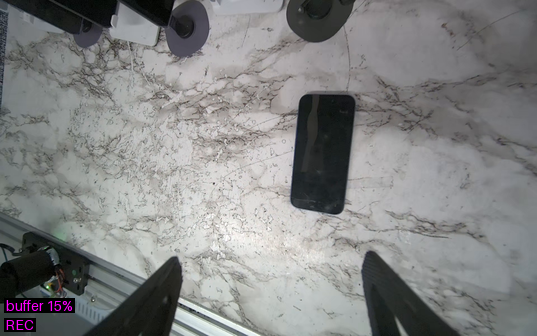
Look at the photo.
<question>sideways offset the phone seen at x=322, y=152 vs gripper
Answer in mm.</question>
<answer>Right: 84 millimeters.</answer>
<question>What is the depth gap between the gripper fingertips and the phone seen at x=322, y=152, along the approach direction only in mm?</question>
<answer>165 millimeters.</answer>
